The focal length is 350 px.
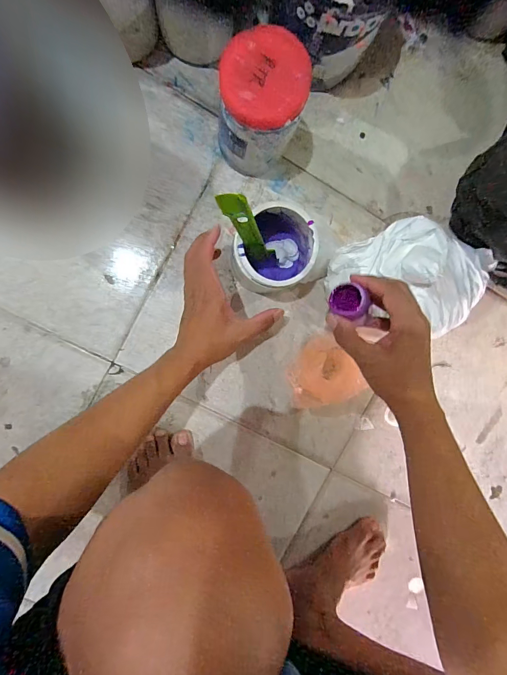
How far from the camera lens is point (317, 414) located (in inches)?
22.86

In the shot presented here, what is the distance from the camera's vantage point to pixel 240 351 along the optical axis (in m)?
0.55

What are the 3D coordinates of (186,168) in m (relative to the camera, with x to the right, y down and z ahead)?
(-0.101, -0.254, 0.518)

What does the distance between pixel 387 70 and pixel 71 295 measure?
0.60 m

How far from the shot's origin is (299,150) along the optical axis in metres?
0.53

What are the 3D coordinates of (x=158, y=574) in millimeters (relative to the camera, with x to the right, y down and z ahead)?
(-47, 116, 170)

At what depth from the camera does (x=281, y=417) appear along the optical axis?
0.57 metres

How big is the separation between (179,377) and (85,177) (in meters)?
0.34

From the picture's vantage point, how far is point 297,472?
1.917 ft

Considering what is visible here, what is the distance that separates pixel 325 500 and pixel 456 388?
0.991ft

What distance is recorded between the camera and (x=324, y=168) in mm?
543

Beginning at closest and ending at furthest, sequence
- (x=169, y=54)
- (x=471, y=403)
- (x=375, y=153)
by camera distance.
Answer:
1. (x=169, y=54)
2. (x=375, y=153)
3. (x=471, y=403)

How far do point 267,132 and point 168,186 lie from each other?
0.618ft

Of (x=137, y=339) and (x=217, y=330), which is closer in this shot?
(x=217, y=330)

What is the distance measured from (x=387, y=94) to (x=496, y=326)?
1.407 ft

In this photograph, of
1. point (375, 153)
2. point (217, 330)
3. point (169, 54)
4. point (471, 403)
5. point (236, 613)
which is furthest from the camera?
point (471, 403)

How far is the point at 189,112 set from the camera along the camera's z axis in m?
0.51

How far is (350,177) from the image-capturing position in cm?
55.3

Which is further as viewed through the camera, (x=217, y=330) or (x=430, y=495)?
(x=217, y=330)

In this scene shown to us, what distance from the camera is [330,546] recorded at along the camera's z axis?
0.60 m

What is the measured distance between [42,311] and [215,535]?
0.46m

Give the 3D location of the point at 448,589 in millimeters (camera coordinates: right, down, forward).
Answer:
(161, 207, 284)
